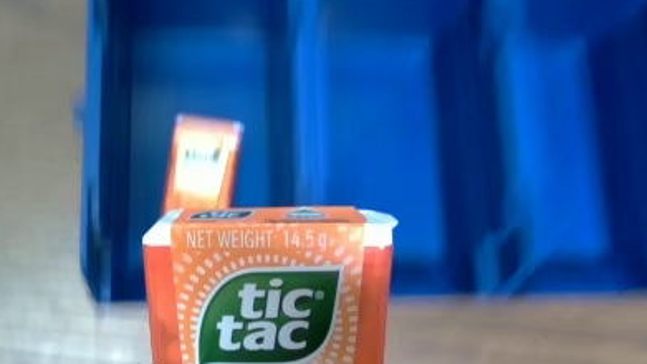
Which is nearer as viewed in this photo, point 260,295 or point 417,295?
point 260,295

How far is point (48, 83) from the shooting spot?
0.985ft

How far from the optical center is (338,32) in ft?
1.06

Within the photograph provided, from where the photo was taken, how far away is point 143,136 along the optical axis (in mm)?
301

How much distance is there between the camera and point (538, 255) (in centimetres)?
25.3

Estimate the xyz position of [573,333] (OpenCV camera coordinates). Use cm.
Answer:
(14.9, 9.1, 33.6)

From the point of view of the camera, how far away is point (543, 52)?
0.37 m

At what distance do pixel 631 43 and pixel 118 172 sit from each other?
28.8cm

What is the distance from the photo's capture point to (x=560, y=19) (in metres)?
0.33

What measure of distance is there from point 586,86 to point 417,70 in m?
0.11

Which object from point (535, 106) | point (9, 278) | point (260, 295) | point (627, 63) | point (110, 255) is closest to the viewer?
point (260, 295)

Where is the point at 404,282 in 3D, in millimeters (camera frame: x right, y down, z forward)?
(44, 55, 300)

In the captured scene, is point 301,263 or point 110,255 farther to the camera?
point 110,255

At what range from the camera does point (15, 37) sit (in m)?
0.30

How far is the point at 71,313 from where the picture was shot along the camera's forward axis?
27.5 cm

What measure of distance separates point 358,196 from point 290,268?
0.25 meters

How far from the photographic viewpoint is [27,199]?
11.15 inches

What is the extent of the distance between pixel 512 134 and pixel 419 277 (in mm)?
94

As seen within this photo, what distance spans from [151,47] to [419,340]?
0.761 feet

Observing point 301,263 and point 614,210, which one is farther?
point 614,210

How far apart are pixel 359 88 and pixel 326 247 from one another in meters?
0.27

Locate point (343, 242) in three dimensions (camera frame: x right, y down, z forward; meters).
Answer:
(0.003, 0.009, 0.077)

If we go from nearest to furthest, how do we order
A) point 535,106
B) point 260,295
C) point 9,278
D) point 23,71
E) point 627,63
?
point 260,295 < point 9,278 < point 23,71 < point 627,63 < point 535,106
